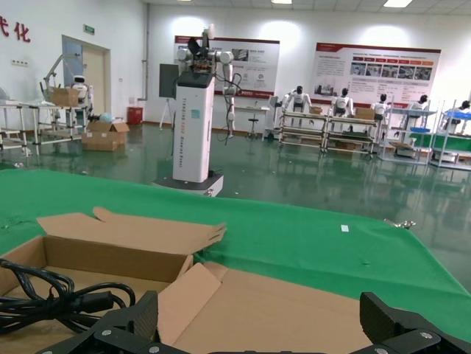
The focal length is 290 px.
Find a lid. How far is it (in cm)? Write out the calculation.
Location: (136, 232)
Opposite edges: (41, 217), (216, 241)
Size in the image = sqrt((216 - 41)^2 + (241 - 217)^2) = 177 px
True size ≈ 33.5 cm
Depth = focal length * true size / size in the image = 290 * 33.5 / 177 = 54.9 cm
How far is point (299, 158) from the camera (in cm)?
510.9
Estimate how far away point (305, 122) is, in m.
6.01
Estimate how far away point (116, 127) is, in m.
4.97
